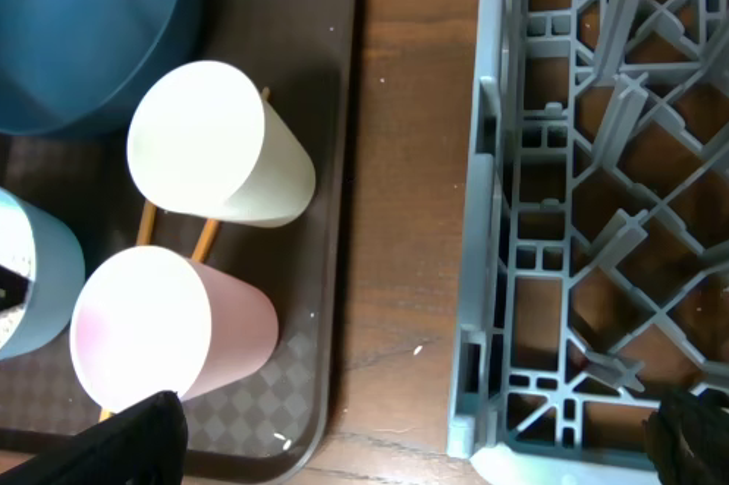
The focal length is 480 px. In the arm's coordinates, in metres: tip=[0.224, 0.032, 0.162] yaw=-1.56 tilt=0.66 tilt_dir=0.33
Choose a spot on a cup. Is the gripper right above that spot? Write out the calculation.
Cup: pixel (175, 324)
Spot straight below the gripper: (460, 398)
Error right in the picture ~ -0.132 m
Error up in the picture ~ 0.025 m
Picture right, in the arm's axes = (cos(yaw), sin(yaw)) = (cos(-1.56), sin(-1.56)) = (0.011, -1.000)
Picture up, in the arm's axes = (-sin(yaw), cos(yaw)) = (1.000, 0.011)
Move = error right * picture right + error up * picture up = -0.132 * (0.011, -1.000) + 0.025 * (1.000, 0.011) = (0.024, 0.132) m
New position = tip + move = (0.224, 0.032) + (0.024, 0.132) = (0.248, 0.164) m
Length of the move = sqrt(0.024**2 + 0.132**2) = 0.134 m
Lined up (within 0.02 m)? 0.134 >= 0.02, so no
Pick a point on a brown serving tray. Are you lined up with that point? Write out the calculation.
Brown serving tray: pixel (19, 405)
Spot straight below the gripper: (460, 398)
Error right in the picture ~ -0.320 m
Error up in the picture ~ -0.026 m
Picture right, in the arm's axes = (cos(yaw), sin(yaw)) = (cos(-1.56), sin(-1.56)) = (0.011, -1.000)
Picture up, in the arm's axes = (-sin(yaw), cos(yaw)) = (1.000, 0.011)
Move = error right * picture right + error up * picture up = -0.320 * (0.011, -1.000) + (-0.026) * (1.000, 0.011) = (-0.030, 0.320) m
New position = tip + move = (0.224, 0.032) + (-0.030, 0.320) = (0.194, 0.352) m
Length of the move = sqrt((-0.030)**2 + 0.320**2) = 0.321 m
Lined up (within 0.02 m)? 0.321 >= 0.02, so no
